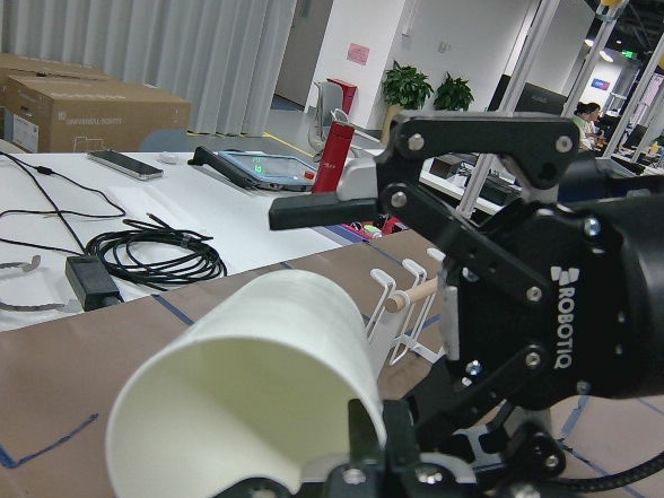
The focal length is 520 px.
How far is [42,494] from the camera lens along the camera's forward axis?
15.66 inches

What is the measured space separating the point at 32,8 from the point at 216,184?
2606 mm

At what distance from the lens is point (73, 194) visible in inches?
41.15

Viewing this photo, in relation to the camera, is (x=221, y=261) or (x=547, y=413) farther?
(x=221, y=261)

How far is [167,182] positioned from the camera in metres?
1.25

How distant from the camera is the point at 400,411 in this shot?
14.9 cm

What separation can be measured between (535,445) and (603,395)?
0.04 metres

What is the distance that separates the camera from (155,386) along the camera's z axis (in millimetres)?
167

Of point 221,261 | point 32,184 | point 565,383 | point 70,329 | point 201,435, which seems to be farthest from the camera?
point 32,184

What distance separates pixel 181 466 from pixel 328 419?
0.188ft

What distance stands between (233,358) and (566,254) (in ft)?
0.43

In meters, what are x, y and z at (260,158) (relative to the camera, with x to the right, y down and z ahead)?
(-0.210, -0.265, 1.540)

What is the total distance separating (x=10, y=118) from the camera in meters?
2.72

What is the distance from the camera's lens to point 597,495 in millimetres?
572

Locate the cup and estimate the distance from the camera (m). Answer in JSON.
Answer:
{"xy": [253, 390], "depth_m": 0.209}

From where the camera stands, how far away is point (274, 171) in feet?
4.80

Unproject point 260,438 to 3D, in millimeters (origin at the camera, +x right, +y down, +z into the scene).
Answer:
(-27, 70, 196)
